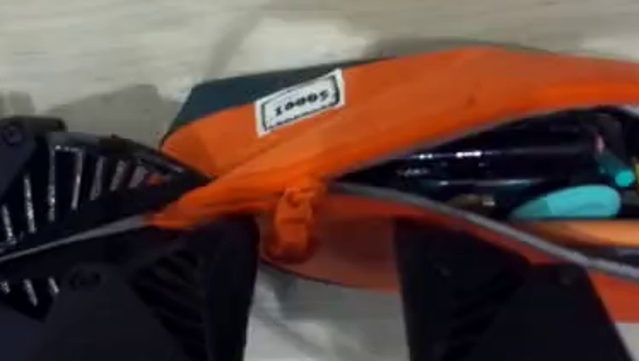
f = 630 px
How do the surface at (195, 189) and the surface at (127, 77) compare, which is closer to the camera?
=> The surface at (195, 189)
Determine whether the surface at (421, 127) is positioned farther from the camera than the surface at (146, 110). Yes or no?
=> No
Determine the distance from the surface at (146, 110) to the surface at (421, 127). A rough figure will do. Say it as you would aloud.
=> Fourteen centimetres
